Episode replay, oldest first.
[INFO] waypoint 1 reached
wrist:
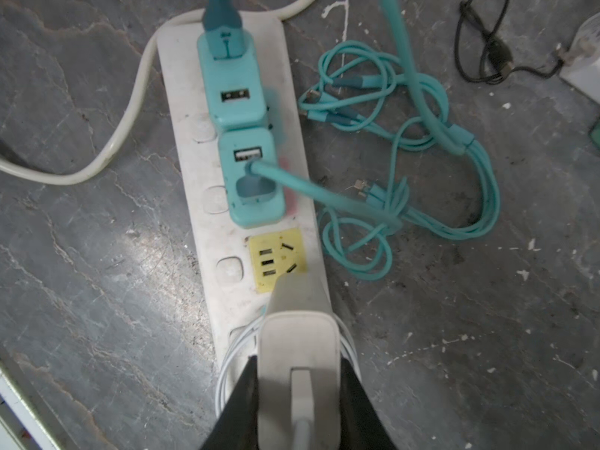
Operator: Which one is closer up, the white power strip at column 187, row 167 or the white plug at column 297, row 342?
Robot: the white plug
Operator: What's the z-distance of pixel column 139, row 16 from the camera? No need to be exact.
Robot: around 18 centimetres
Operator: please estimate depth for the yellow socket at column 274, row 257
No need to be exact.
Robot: around 16 centimetres
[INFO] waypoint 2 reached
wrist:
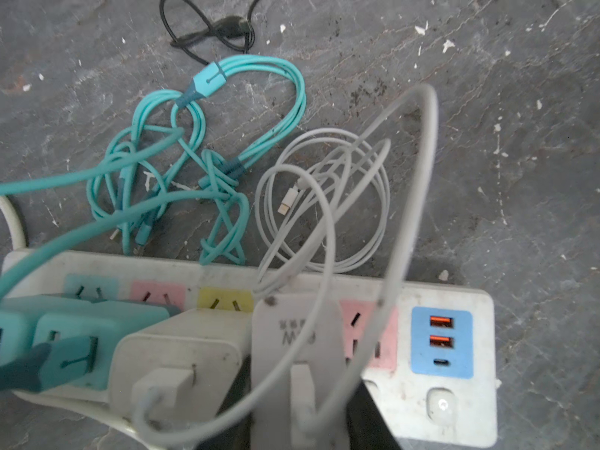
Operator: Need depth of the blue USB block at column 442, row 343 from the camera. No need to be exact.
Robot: around 14 centimetres
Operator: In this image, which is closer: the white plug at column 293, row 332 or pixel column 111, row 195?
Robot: the white plug at column 293, row 332
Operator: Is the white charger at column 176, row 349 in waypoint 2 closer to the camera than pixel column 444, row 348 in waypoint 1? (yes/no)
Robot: yes
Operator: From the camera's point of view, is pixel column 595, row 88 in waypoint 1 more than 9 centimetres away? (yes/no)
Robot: yes
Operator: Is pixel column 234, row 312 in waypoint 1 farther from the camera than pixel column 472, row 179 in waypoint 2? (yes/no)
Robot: no
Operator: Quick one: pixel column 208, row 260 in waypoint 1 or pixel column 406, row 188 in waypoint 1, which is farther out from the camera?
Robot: pixel column 406, row 188 in waypoint 1
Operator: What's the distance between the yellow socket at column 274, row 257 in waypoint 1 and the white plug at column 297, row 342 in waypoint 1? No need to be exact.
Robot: around 8 centimetres
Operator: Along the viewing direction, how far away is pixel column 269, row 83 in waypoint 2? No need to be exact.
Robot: around 20 centimetres
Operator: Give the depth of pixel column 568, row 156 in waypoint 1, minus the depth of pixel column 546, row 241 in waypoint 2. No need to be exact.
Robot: 4 centimetres
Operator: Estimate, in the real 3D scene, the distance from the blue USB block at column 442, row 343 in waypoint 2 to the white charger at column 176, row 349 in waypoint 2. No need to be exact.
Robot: around 14 centimetres
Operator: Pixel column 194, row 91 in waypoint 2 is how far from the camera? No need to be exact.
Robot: around 19 centimetres
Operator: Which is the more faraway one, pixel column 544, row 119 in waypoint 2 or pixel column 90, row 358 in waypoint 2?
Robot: pixel column 544, row 119 in waypoint 2
